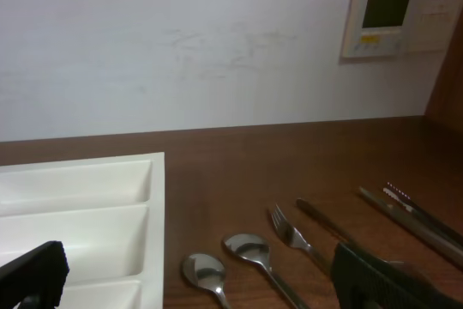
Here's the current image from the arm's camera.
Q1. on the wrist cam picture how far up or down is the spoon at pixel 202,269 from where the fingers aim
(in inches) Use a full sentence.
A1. In the eye-in-hand camera, the up/down gap between the gripper's aim and the spoon at pixel 202,269 is 6.4 in down.

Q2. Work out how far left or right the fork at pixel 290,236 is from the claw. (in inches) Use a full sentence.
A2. The horizontal offset in the image from the tool tip to the fork at pixel 290,236 is 4.3 in right.

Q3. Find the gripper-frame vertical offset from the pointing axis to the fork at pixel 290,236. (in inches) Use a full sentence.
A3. In gripper coordinates, the vertical correction needed to align with the fork at pixel 290,236 is 6.0 in down.

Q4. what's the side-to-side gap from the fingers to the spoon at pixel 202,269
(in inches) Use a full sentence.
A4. In the left-right direction, the spoon at pixel 202,269 is displaced from the claw by 0.3 in right.

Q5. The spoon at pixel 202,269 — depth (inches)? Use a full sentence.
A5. The camera's distance to the spoon at pixel 202,269 comes out to 11.6 in.

